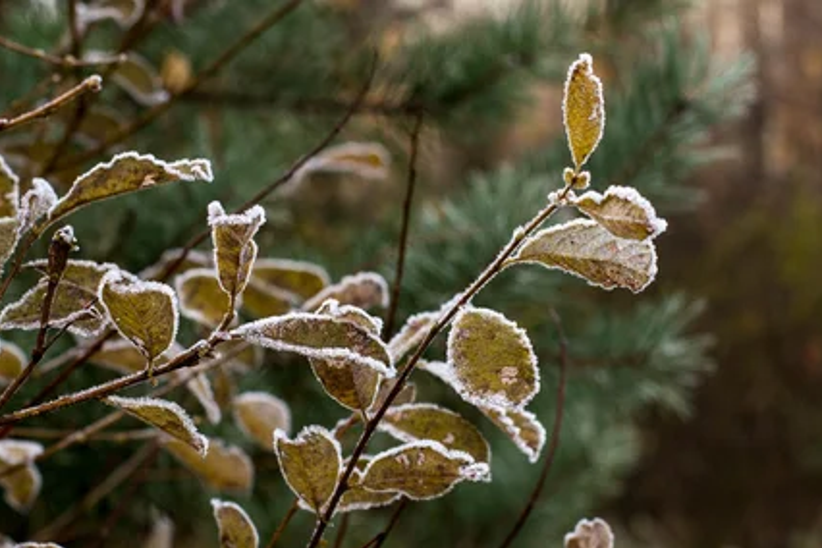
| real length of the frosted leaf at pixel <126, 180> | 0.056 m. |
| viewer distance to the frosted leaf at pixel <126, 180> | 0.505 m. |
